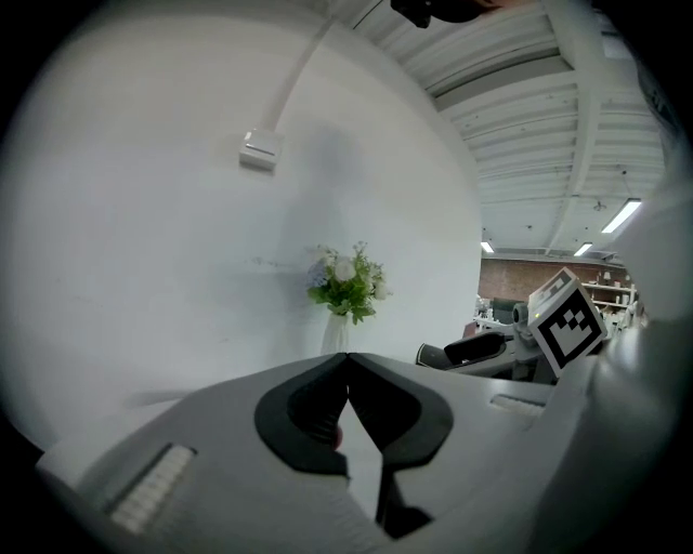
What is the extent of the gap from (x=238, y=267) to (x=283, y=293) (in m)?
0.122

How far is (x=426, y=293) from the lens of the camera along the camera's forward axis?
769 mm

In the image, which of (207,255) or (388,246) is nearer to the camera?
(207,255)

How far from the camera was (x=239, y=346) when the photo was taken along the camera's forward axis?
33.3 cm

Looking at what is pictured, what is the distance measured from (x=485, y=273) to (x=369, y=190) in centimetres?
677.6

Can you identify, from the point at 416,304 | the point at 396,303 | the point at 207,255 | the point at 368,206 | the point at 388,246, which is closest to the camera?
the point at 207,255

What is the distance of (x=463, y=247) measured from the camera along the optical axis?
3.537 feet

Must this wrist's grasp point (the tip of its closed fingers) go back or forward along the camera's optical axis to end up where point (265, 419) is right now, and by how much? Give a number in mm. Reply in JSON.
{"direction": "back", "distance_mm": 67}

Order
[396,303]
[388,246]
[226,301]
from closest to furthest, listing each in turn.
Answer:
[226,301], [388,246], [396,303]

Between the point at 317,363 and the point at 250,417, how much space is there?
53mm

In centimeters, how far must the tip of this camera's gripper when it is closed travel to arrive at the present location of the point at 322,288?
25.2

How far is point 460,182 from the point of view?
1.039 metres

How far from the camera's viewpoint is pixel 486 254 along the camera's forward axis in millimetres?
4830

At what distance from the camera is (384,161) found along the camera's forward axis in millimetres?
547

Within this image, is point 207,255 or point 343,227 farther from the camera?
point 343,227

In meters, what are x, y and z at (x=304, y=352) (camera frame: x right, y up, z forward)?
(-0.116, -0.216, 0.430)

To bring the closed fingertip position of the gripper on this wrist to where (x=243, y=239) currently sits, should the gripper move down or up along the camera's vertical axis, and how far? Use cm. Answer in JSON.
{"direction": "up", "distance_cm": 13.5}

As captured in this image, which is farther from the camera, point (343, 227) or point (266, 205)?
point (343, 227)

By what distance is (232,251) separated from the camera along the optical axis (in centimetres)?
31.6

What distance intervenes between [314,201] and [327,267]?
0.679 ft

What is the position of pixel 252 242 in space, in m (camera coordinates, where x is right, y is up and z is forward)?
(-0.212, 0.076, 0.339)

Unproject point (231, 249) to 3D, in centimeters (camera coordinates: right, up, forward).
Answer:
(-25.1, 5.9, 31.4)

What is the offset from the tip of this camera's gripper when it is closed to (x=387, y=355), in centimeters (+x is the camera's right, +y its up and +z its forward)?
(16.7, -28.2, 52.7)

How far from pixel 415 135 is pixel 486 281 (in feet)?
21.224

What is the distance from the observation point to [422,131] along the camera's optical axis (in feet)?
2.329

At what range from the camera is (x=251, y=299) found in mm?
347

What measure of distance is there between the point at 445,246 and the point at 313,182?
0.827m
